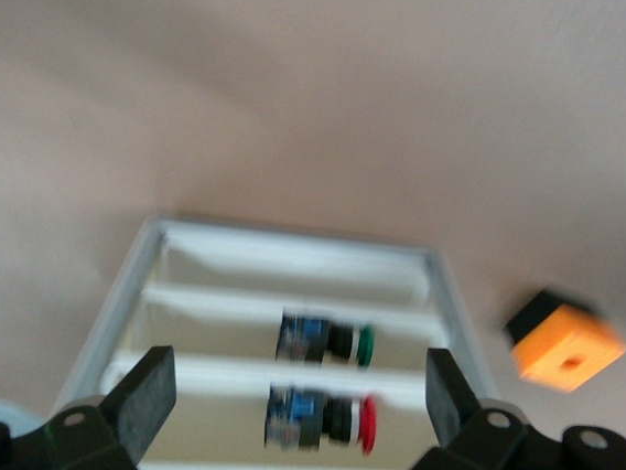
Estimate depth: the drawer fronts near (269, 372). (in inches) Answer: 11.7
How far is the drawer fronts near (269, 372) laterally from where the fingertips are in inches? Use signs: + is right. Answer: -1.2
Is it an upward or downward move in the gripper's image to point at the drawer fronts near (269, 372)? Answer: down
